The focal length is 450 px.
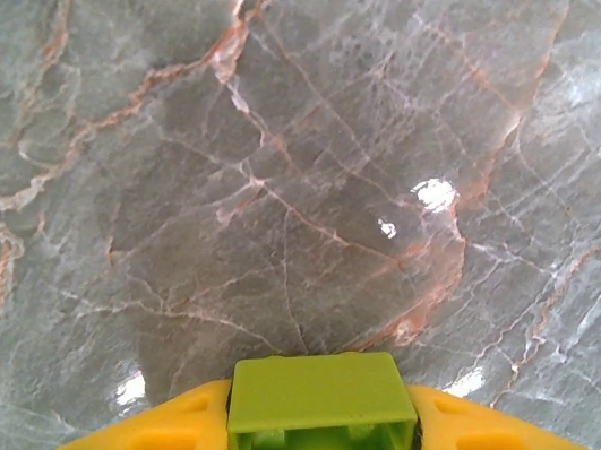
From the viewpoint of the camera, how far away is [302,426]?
0.238 feet

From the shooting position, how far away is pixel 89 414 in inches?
3.65

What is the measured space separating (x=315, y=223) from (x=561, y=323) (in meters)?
0.066

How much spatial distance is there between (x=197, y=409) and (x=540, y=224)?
79 mm

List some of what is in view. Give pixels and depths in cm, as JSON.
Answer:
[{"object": "lime green square plastic brick", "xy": [323, 426], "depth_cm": 7.3}, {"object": "grey veined marble counter", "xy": [300, 141], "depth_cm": 8.2}]

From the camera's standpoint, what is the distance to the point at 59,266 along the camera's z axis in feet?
0.271

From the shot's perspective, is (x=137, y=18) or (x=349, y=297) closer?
(x=137, y=18)

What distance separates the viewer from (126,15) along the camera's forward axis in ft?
0.236

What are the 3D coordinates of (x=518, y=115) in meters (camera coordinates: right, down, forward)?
(0.043, -0.021, 0.086)

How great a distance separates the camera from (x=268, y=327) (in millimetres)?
92

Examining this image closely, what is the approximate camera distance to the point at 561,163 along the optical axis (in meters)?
0.090

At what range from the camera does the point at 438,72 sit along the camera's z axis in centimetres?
8.1

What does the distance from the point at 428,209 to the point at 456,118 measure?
1.8 cm

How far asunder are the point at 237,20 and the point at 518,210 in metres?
0.066

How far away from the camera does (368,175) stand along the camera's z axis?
0.085 meters

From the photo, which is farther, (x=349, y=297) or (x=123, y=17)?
(x=349, y=297)

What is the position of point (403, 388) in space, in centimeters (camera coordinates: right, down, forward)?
(1.9, 3.0, 7.9)
